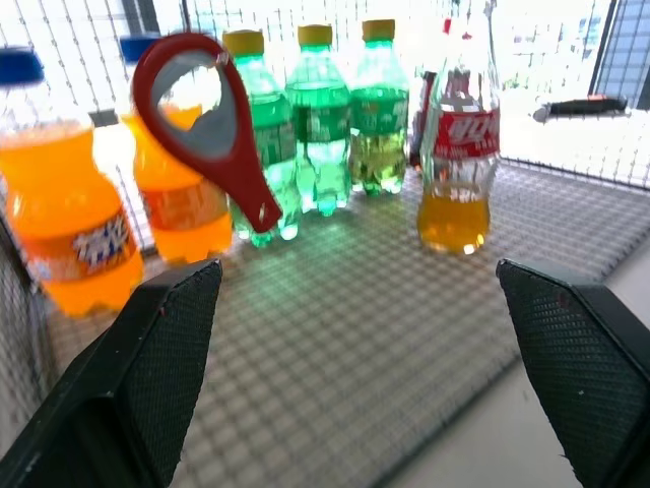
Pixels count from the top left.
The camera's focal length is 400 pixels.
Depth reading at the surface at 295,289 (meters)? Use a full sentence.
The surface at 295,289 has a depth from the camera of 0.276m.
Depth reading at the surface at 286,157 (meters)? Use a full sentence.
The surface at 286,157 has a depth from the camera of 0.301m.
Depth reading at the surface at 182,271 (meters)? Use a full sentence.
The surface at 182,271 has a depth from the camera of 0.087m.
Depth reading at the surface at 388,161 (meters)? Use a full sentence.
The surface at 388,161 has a depth from the camera of 0.391m.
